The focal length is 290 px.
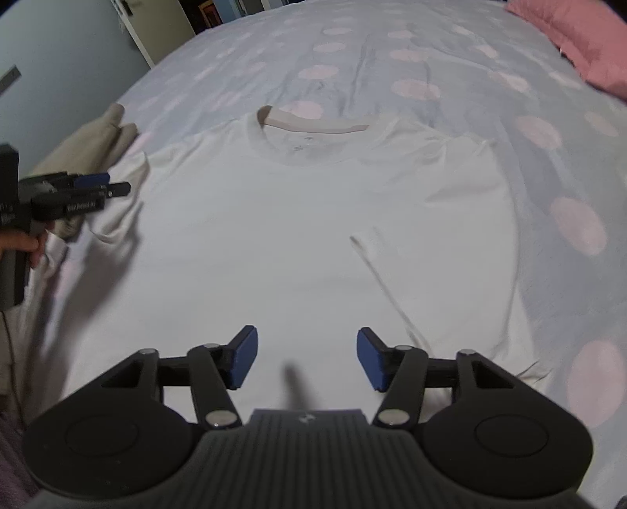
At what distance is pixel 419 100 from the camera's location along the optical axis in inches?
12.98

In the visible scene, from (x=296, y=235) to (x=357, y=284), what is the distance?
0.072 meters

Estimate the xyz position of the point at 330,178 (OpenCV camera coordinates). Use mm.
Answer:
(20, -85, 280)

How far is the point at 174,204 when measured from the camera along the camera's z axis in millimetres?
323

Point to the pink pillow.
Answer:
(580, 43)

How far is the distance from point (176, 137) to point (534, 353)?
548mm

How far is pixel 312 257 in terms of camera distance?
24.0 cm

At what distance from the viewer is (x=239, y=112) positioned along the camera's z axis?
411 mm

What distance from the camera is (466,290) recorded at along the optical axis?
19.6cm

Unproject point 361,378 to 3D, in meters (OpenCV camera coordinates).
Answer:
(0.034, 0.077, 0.185)

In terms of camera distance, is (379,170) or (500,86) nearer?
(379,170)

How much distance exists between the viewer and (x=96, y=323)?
265mm

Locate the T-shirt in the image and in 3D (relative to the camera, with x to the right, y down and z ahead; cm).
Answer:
(274,242), at (-3.1, -1.9, 25.7)

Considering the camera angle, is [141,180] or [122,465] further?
[141,180]

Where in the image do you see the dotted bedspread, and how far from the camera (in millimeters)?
(548, 164), 231 millimeters

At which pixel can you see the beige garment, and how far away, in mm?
(89, 145), 409 mm

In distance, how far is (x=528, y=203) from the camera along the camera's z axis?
8.52 inches

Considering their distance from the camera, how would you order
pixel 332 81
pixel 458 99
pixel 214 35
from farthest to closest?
pixel 214 35 > pixel 332 81 > pixel 458 99

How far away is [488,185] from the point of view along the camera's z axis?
0.214 metres

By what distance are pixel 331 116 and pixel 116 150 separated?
0.412 m

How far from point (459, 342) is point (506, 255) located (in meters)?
0.078
